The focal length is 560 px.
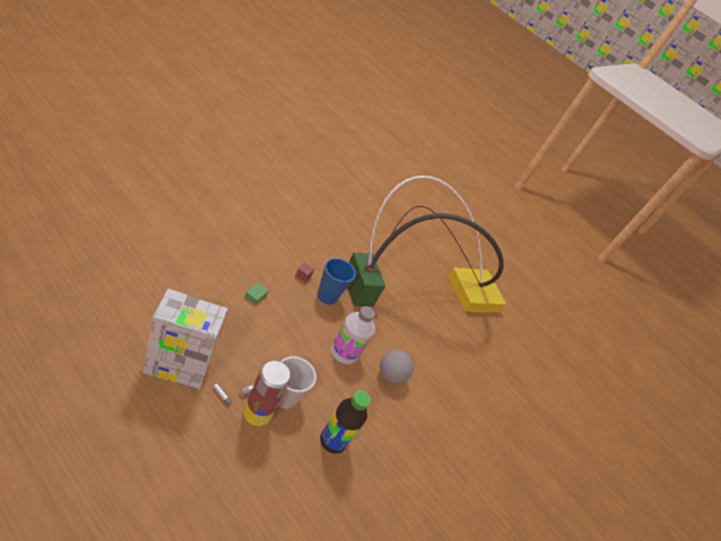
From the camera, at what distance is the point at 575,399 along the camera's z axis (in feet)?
4.376

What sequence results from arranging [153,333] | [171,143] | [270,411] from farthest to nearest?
[171,143], [270,411], [153,333]

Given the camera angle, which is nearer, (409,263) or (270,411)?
(270,411)

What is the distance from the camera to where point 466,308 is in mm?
1398

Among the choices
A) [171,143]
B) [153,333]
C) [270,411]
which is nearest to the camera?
[153,333]

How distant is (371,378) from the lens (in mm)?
1154

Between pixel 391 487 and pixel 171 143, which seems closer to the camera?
pixel 391 487

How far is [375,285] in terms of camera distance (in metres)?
1.240

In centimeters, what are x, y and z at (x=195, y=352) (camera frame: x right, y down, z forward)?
(-27.3, 13.5, 92.4)

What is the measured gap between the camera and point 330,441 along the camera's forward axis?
3.226 feet

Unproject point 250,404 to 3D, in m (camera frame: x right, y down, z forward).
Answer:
(-0.188, 0.229, 0.955)

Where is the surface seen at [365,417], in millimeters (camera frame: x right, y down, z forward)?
(9, 251, 948)

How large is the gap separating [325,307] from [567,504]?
64.4 cm

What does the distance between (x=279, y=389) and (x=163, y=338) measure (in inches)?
8.11

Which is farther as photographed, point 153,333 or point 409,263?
point 409,263

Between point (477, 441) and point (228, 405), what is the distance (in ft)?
1.677

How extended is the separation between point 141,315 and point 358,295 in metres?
0.456

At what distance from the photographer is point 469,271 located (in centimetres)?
146.9

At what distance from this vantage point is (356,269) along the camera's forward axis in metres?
1.271

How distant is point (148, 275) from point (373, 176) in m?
0.788

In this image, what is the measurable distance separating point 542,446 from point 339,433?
0.499 m

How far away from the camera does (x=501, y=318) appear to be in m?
1.444

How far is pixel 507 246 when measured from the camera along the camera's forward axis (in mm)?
1693
